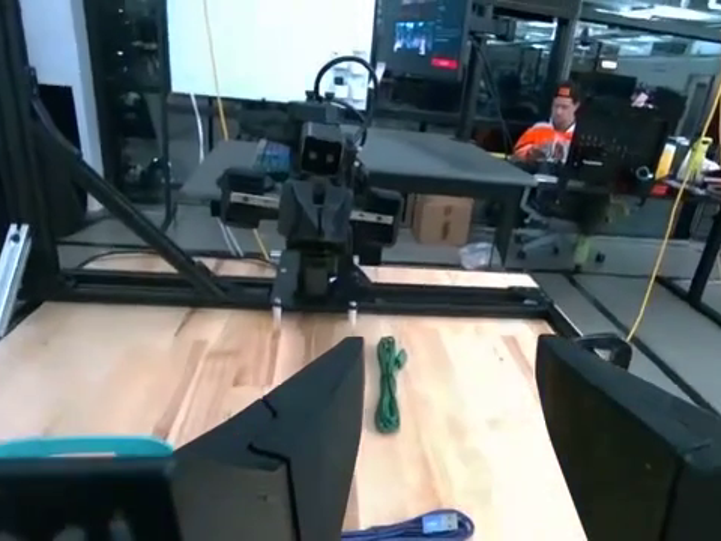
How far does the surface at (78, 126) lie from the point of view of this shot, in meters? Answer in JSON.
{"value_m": 3.057}

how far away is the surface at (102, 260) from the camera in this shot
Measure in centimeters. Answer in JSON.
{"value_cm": 78.6}

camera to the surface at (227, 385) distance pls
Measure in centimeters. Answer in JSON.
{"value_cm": 54.9}

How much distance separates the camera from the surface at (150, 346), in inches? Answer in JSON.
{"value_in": 24.0}

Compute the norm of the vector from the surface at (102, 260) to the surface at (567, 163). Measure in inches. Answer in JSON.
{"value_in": 81.2}

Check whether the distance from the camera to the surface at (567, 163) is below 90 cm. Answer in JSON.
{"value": false}

